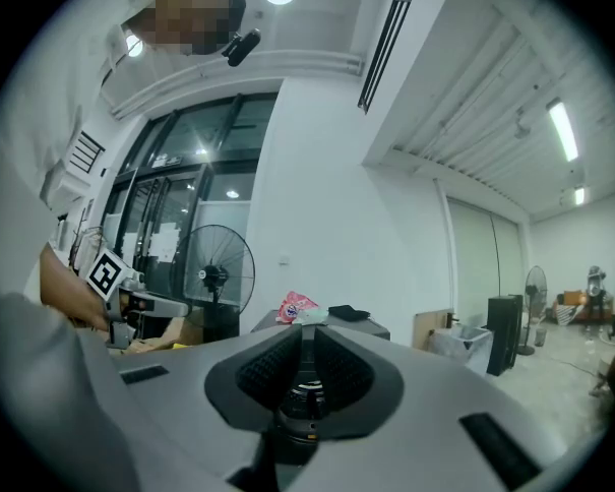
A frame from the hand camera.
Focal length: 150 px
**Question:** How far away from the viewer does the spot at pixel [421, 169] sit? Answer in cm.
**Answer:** Approximately 169.2 cm.

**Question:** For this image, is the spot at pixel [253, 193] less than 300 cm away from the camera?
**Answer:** yes

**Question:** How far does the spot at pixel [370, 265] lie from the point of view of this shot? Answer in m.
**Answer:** I'd estimate 1.452 m.

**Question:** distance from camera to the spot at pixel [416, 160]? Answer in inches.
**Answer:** About 65.5 in from the camera.

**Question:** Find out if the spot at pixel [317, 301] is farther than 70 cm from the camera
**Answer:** yes

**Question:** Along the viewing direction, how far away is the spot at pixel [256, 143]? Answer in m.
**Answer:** Roughly 2.221 m from the viewpoint.

